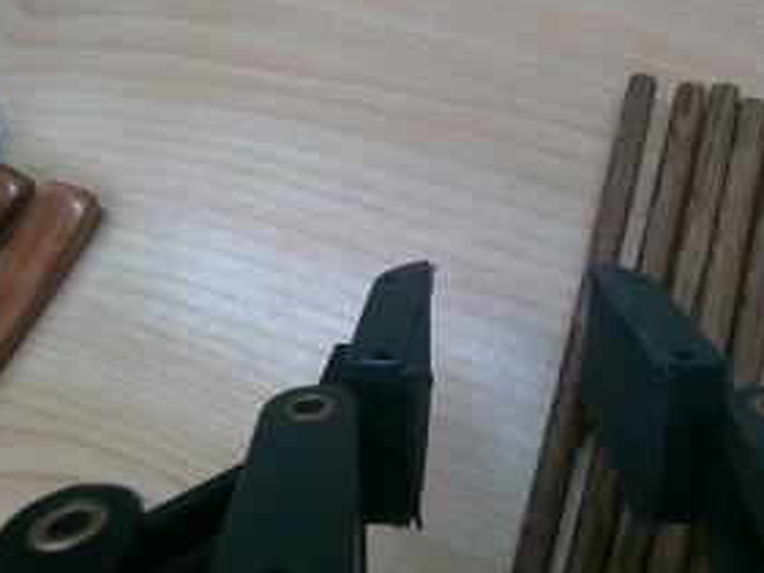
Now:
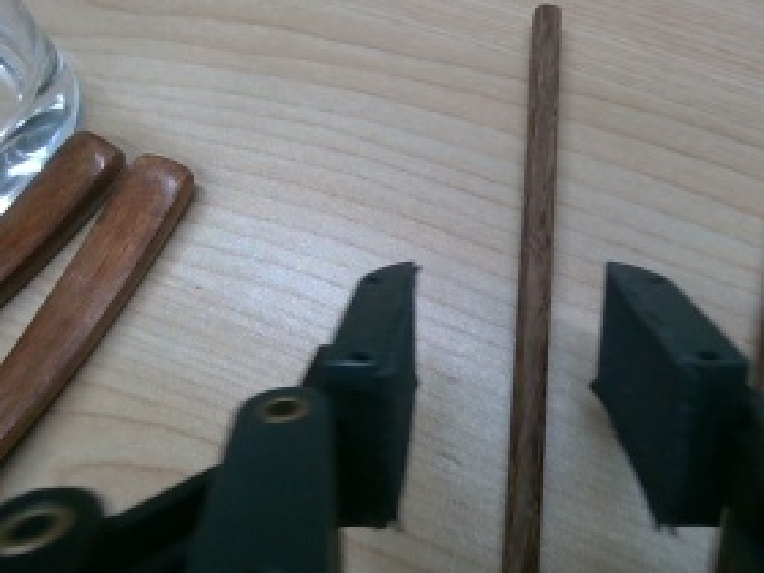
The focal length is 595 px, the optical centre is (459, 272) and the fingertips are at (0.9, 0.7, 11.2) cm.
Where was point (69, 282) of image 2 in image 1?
out of view
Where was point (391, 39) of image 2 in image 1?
[291, 60]
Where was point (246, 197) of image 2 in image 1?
[148, 218]
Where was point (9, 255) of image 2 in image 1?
out of view
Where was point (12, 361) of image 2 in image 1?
out of view
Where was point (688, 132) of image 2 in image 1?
[567, 134]
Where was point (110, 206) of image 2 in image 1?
[17, 233]
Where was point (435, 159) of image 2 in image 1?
[324, 173]
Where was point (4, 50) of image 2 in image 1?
out of view
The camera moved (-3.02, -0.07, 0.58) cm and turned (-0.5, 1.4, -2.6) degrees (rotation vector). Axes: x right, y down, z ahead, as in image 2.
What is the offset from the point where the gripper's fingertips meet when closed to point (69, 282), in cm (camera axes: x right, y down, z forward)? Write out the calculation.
In image 1: out of view, so can't triangulate
Depth ≈ 12.6 cm
Right of the camera = (x − centre x) × depth / focal length = (69 − 459) × 12.6 / 595 = -8.3 cm
Down from the camera = (y − centre y) × depth / focal length = (282 − 272) × 12.6 / 595 = 0.2 cm
Offset = (right, down, depth) − fingertips = (-8.3, 0.2, 12.6) − (0.9, 0.7, 11.2) = (-9.2, -0.5, 1.4) cm
Would closing now pinch that exact spot? no
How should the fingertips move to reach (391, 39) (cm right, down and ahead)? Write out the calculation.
In image 1: (291, 60)
Lens distortion: small
Without the rotation = (291, 60) rotated by (0.5, -1.4, 2.6) degrees = (285, 45)
Parallax in x = 285 − 391 = -106 px
Pixels from centre = 285 − 459 = -174 px
Depth = (focal length × move right − pixels from centre × move ahead) / parallax = (595 × (-3.02) − (-174) × 0.58) / (-106) = (-1796.9 − (-100.92)) / (-106) = -1695.98 / (-106) = 16.0 cm
Right of the camera = (x − centre x) × depth / focal length = (391 − 459) × 16.0 / 595 = -1.8 cm
Down from the camera = (y − centre y) × depth / focal length = (39 − 272) × 16.0 / 595 = -6.3 cm
Offset = (right, down, depth) − fingertips = (-1.8, -6.3, 16.0) − (0.9, 0.7, 11.2) = (-2.7, -7.0, 4.8) cm
Would closing now pinch that exact spot? no
